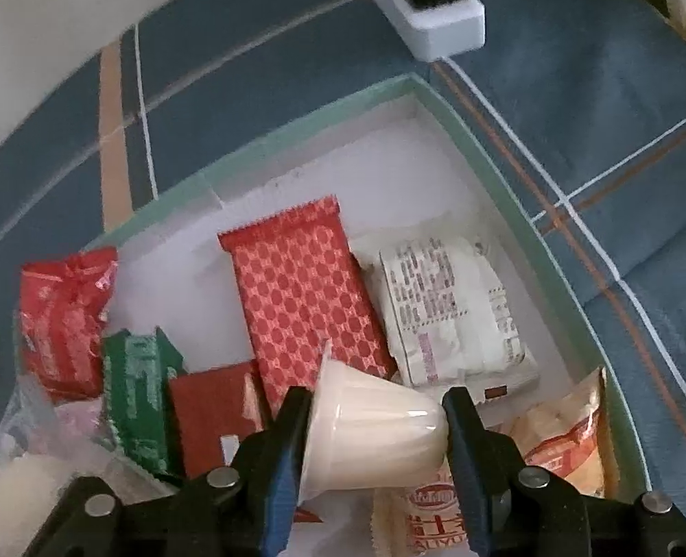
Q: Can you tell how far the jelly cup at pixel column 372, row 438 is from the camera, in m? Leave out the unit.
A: 0.099
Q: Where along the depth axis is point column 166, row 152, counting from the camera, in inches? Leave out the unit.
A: 10.3
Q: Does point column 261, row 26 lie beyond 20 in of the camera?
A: nope
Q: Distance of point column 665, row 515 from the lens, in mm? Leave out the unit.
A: 53
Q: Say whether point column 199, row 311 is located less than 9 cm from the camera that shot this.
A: nope
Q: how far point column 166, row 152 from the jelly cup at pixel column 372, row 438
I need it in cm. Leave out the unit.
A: 24.3
